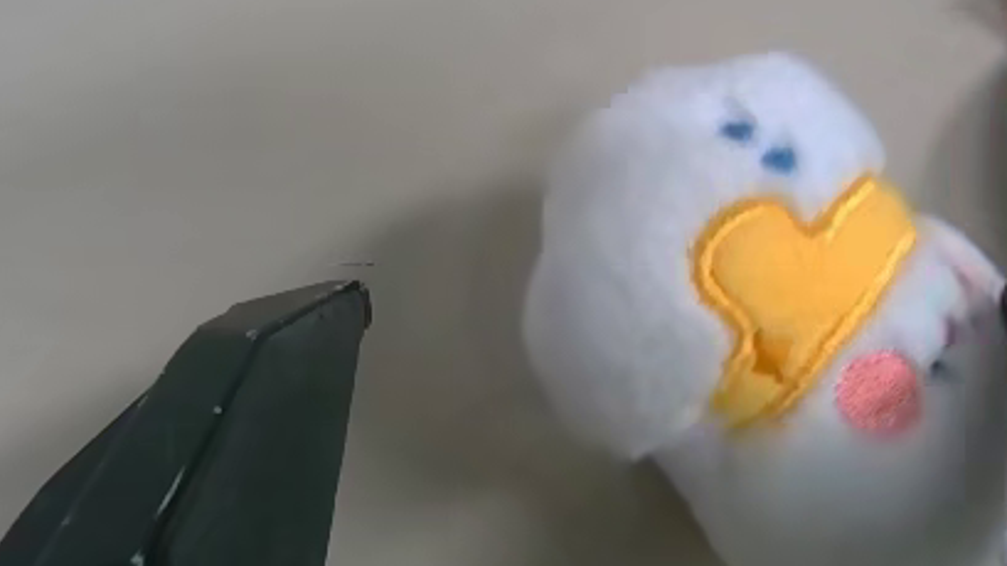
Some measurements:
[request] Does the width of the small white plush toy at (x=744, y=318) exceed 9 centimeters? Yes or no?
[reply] No
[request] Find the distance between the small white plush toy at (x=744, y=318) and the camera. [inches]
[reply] Approximately 4 inches.
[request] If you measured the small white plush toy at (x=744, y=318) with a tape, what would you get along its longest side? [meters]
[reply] 0.07 meters, roughly.
